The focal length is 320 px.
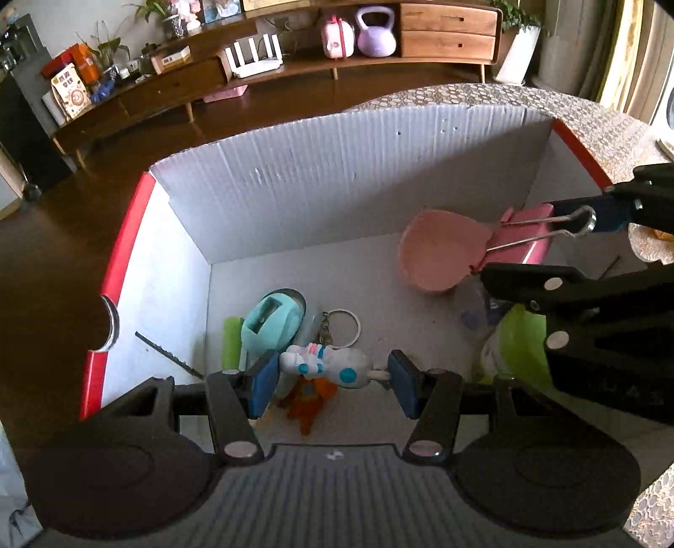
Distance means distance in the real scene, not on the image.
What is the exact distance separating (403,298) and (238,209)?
0.13 meters

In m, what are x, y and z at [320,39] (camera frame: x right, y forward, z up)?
(-0.078, 1.344, 1.300)

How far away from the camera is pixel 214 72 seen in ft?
3.87

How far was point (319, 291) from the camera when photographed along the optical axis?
0.23 m

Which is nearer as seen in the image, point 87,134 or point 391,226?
point 391,226

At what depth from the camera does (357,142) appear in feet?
0.59

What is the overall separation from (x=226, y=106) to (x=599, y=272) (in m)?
1.75

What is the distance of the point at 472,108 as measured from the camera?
0.528 ft

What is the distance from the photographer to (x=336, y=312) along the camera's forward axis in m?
0.22

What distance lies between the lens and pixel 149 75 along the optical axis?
3.653ft

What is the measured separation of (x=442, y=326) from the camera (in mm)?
206

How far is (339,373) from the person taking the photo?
0.15 m

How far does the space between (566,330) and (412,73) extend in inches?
70.86

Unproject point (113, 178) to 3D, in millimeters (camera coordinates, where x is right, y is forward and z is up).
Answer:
(-1151, 1289, 536)

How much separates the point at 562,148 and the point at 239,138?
20.9 centimetres

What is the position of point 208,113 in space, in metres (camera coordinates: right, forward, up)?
(-0.673, 1.427, 0.895)

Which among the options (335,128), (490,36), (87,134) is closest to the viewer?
(335,128)

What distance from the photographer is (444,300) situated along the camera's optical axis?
0.21 metres

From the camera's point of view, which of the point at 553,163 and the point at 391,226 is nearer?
the point at 553,163

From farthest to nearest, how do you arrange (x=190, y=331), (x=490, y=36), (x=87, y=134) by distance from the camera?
(x=87, y=134), (x=490, y=36), (x=190, y=331)

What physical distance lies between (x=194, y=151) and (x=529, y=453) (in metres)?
0.21

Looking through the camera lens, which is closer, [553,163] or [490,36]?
[553,163]

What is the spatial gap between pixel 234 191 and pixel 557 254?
0.765 feet
